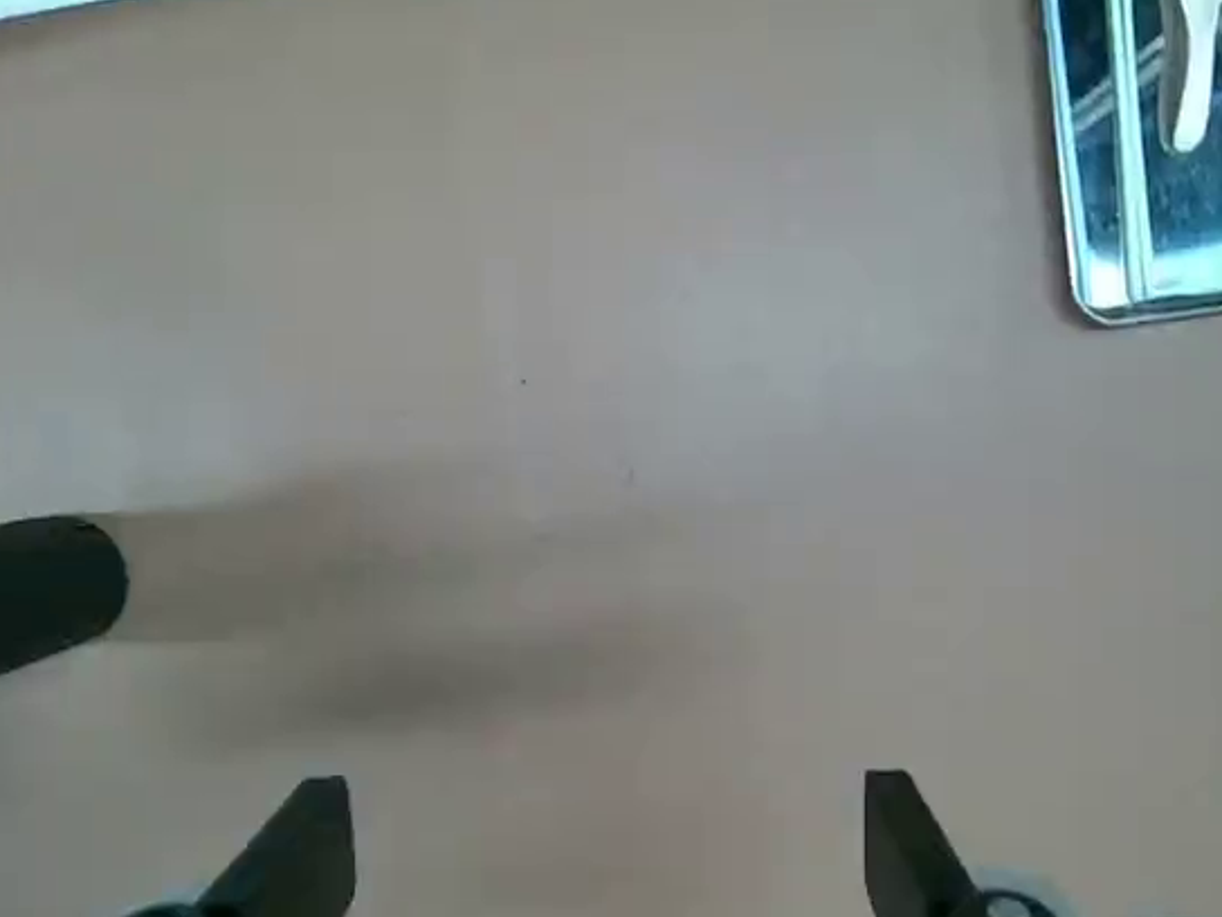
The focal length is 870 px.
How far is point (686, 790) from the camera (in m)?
0.612
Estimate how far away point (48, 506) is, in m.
0.617
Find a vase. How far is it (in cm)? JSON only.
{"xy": [21, 594], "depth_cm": 51.3}
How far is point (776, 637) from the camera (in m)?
0.603
